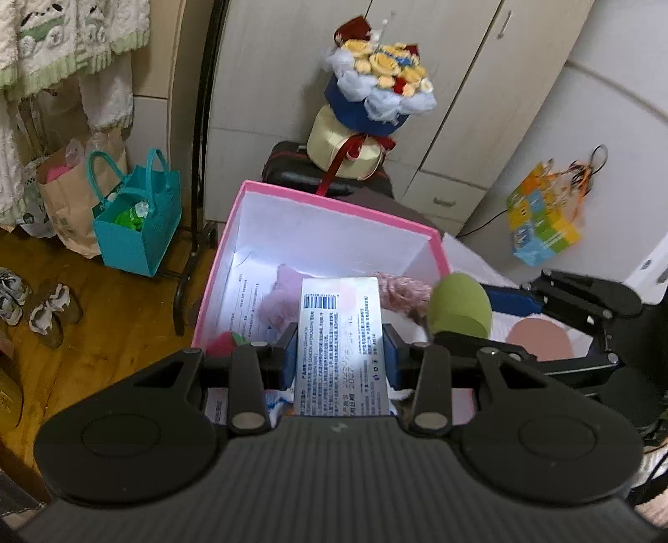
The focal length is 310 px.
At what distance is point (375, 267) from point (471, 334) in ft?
0.672

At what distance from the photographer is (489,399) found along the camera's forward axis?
2.56 inches

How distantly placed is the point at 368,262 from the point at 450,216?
0.993m

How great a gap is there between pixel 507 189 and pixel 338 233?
1003mm

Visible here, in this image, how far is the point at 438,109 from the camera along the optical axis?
33.80 inches

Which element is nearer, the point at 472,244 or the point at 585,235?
the point at 585,235

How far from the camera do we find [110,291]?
89.0 cm

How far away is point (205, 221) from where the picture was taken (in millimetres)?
1088

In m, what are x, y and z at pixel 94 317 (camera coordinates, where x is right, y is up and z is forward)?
(-0.825, -0.204, 0.809)

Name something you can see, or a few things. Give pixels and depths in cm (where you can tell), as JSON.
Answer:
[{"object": "red plush", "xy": [225, 343]}, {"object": "white tissue pack", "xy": [340, 334], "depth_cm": 14.3}, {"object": "pink plush", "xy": [277, 302], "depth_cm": 26.1}, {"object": "teal bag", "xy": [137, 226], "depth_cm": 72.2}, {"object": "open pink box", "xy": [335, 209], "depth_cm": 29.7}, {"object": "sponge", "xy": [459, 307], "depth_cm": 15.8}]

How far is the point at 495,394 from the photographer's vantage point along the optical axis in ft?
0.214

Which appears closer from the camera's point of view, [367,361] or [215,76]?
[367,361]

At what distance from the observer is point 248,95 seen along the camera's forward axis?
76.4 cm

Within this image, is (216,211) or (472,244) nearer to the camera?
(216,211)

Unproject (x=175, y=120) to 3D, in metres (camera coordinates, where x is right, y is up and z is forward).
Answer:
(-0.558, 0.475, 0.898)

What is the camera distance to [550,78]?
29.52 inches

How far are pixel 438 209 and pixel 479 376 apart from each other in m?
1.183

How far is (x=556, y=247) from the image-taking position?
0.729 m
